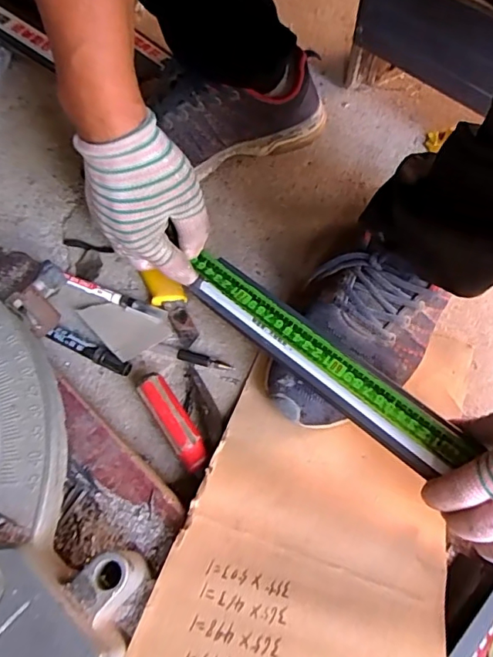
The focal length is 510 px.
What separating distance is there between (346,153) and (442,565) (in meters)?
0.442

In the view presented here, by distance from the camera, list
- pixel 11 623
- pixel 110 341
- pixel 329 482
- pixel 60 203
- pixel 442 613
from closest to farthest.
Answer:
1. pixel 11 623
2. pixel 442 613
3. pixel 329 482
4. pixel 110 341
5. pixel 60 203

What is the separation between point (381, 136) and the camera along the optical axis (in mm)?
612

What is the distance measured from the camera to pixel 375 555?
0.376 m

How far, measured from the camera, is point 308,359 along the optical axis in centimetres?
40.8

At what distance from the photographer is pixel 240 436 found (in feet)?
1.403

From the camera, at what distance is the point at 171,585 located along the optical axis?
0.344 m

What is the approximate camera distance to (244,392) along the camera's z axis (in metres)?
0.456

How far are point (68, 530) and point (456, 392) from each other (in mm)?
337

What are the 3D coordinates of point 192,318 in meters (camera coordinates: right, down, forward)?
(-0.050, -0.011, 0.496)

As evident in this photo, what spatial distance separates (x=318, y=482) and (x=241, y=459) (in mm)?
63

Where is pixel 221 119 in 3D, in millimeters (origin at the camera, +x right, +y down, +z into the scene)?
(-25, -221, 530)

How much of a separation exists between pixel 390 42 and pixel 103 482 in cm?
52.3

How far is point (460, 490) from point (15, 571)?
27.1 cm

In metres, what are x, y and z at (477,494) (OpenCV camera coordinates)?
(0.148, 0.105, 0.324)

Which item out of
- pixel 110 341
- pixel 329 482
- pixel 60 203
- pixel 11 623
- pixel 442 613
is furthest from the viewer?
pixel 60 203

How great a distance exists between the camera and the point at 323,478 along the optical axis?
0.414m

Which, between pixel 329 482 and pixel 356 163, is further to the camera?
pixel 356 163

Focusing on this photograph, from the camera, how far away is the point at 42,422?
363mm

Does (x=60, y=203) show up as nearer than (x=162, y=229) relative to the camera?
No

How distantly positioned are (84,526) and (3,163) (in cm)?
41.9

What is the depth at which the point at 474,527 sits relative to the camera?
0.328 meters

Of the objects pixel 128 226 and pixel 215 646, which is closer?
pixel 215 646
